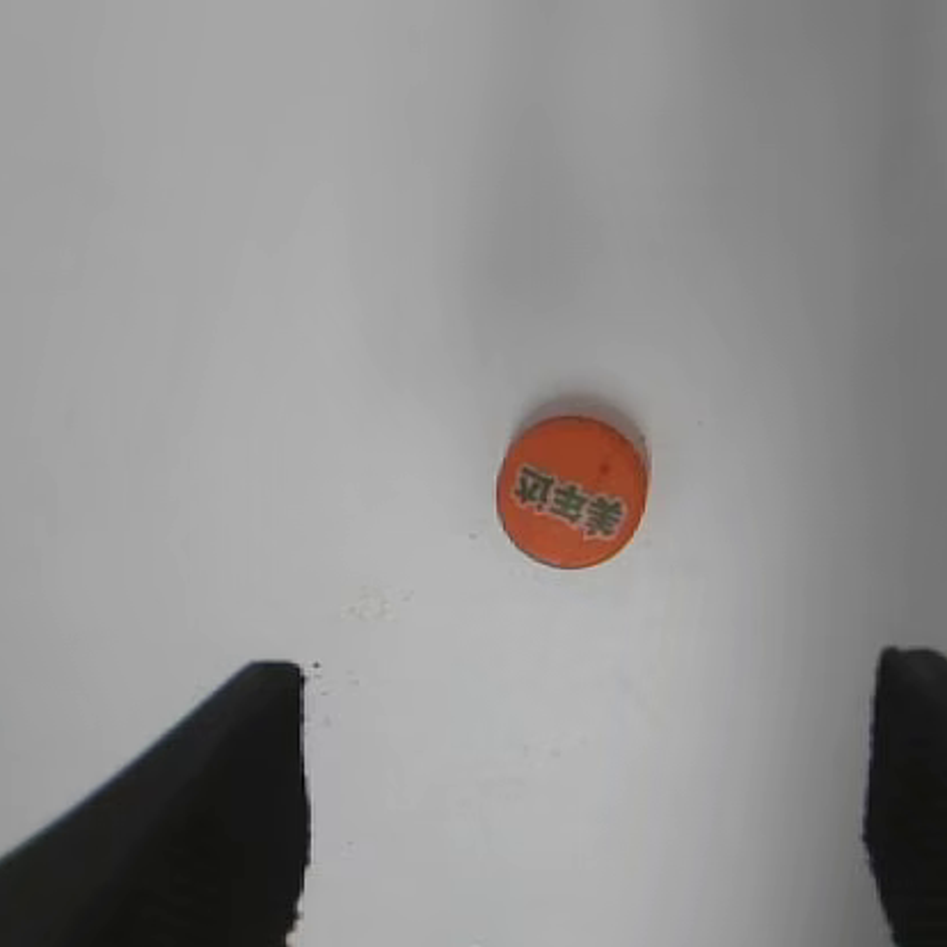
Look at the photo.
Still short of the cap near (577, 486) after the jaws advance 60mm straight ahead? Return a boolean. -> True
